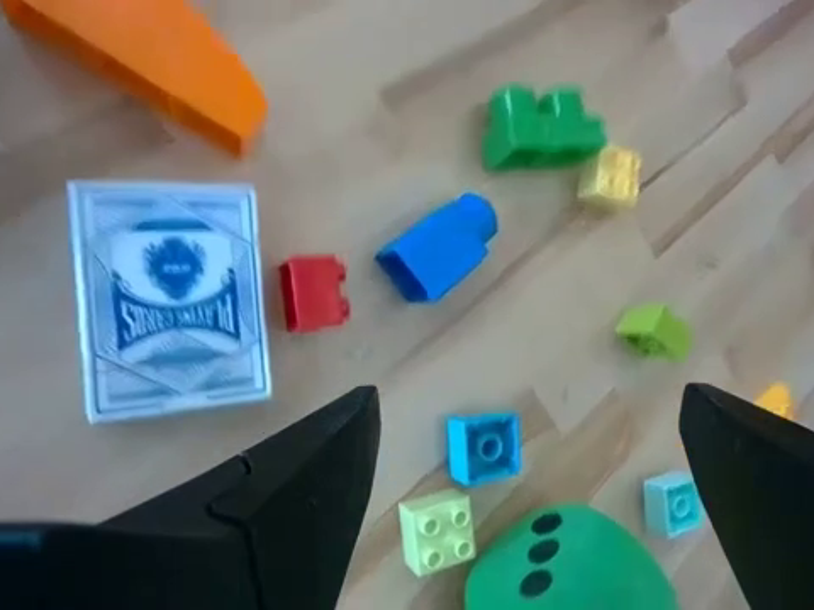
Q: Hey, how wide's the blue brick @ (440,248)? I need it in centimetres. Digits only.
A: 3.4
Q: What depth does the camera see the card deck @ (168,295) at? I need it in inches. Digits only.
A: 8.6
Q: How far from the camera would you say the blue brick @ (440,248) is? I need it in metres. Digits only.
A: 0.260
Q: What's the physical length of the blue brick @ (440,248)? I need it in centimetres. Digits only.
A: 6.3
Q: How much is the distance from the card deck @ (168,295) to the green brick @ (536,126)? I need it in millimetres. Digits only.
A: 191
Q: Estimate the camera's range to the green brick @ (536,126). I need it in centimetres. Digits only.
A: 28.8
